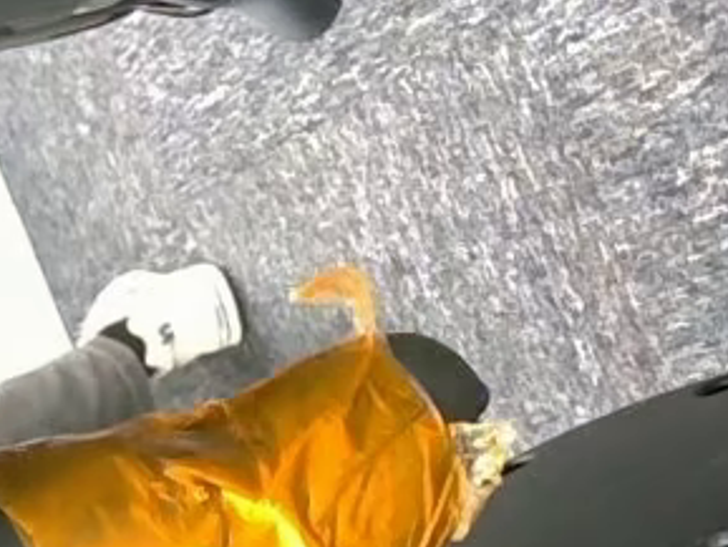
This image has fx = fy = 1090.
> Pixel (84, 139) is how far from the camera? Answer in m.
Approximately 1.079 m.
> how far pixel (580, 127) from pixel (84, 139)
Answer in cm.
Approximately 57.1 cm.
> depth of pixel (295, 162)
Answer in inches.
Approximately 34.5 in.
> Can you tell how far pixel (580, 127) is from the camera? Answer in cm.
Approximately 68.0 cm.
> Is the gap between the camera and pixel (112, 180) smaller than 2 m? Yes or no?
Yes.
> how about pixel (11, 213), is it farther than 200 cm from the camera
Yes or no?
No.
